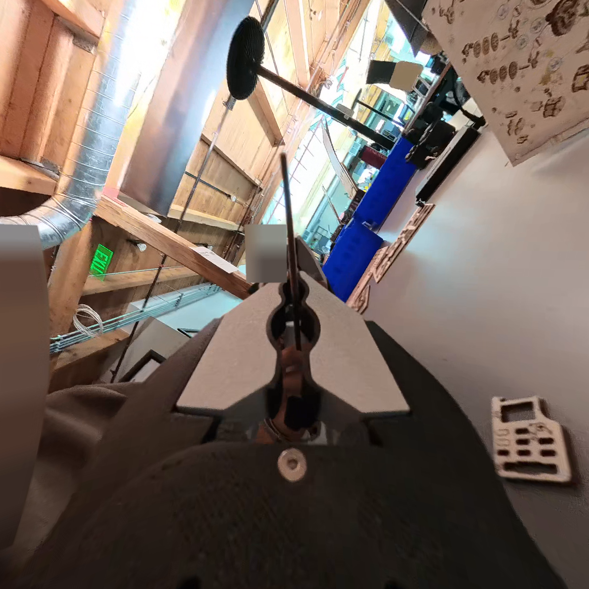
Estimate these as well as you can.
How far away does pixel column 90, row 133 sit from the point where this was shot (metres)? 1.748 m
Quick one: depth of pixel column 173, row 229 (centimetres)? 422.1 cm
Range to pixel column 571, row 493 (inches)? 3.5 in
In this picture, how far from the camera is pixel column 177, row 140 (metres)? 2.280 m
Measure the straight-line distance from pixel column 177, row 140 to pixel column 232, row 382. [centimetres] 284.5 cm
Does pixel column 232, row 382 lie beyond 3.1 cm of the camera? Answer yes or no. Yes
